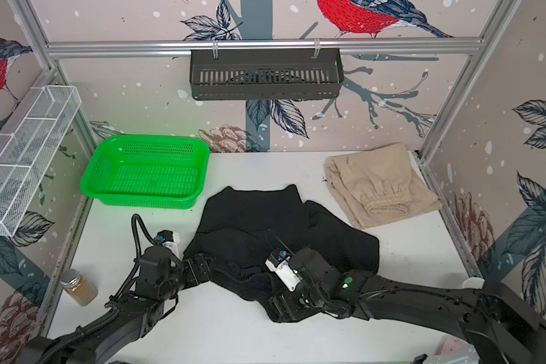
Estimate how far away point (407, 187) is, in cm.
106.3
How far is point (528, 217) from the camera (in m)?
0.802
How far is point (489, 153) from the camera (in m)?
0.928
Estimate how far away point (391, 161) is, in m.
1.149
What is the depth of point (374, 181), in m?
1.096
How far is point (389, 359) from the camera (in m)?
0.815
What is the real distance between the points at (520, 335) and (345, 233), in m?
0.543
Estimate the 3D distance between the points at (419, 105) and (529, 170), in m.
0.382
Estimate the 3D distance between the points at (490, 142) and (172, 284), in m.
0.903
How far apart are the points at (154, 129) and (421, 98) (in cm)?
88.5
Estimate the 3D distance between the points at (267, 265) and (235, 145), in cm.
55.9
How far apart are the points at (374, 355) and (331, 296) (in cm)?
30.5
